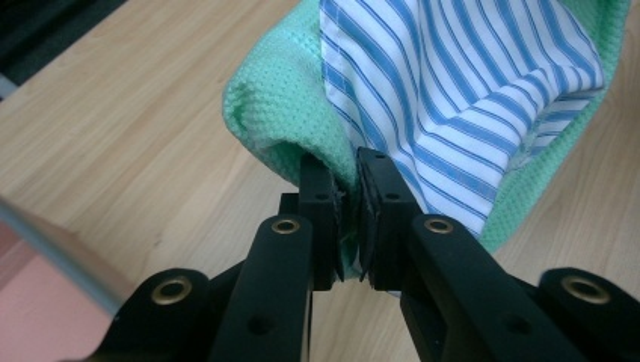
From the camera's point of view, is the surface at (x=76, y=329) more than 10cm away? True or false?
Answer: True
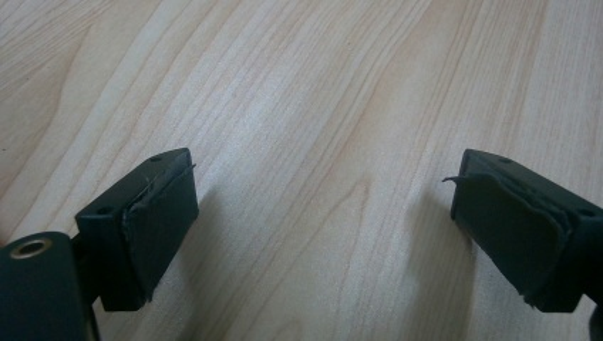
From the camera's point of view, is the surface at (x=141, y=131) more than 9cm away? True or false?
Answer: True
